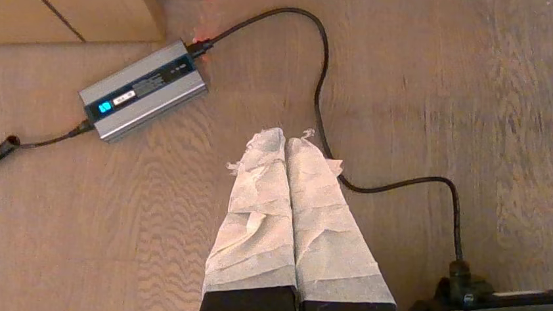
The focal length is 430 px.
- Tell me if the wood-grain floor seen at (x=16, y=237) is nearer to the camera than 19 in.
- no
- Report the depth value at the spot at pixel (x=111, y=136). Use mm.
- approx. 763 mm
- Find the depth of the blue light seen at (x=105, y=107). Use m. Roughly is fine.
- approx. 0.75 m
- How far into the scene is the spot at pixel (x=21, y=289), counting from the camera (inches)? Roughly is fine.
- approx. 30 in
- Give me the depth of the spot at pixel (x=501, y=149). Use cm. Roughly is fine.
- approx. 84 cm
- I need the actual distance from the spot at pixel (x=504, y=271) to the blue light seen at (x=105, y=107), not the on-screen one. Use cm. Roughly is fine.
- approx. 79 cm
